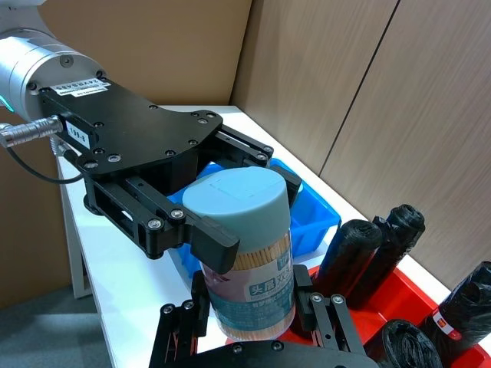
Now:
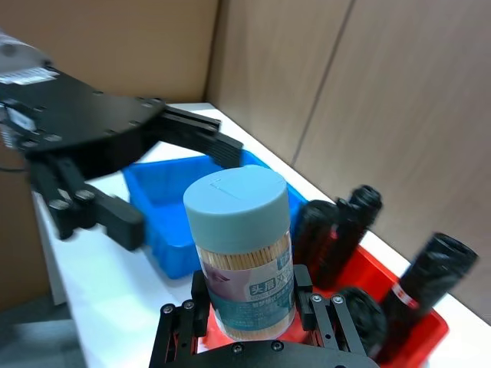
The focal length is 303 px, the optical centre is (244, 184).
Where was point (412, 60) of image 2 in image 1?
[458, 74]
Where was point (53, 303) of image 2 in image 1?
[73, 296]
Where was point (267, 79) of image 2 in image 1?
[298, 85]
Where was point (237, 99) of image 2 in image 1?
[265, 104]
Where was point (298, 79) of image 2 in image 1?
[331, 87]
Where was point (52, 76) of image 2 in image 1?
[104, 87]
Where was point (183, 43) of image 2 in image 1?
[214, 46]
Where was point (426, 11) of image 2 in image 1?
[479, 23]
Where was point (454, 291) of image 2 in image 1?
out of view
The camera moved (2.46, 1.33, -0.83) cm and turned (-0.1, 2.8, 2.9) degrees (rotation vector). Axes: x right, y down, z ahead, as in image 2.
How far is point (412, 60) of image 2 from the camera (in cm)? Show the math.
Same point in image 1: (458, 74)
Lens distortion: small
With the camera's turn undone = (458, 74) rotated by (0.1, -2.8, -2.9) degrees = (431, 67)
Parallax in x = 431 - 412 = 19 px
Pixels from centre = 431 - 244 = 187 px
Depth = (focal length * move right - pixels from centre * move ahead) / parallax = (303 * 2.46 - 187 * (-0.83)) / 19 = (745.38 - (-155.21)) / 19 = 900.59 / 19 = 47.4 cm
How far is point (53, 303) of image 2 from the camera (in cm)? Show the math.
Same point in image 1: (73, 296)
Lens distortion: small
With the camera's turn undone = (73, 296) rotated by (0.1, -2.8, -2.9) degrees = (59, 308)
Parallax in x = 59 - 53 = 6 px, too small to triangulate
Depth by eye: about 93.9 cm
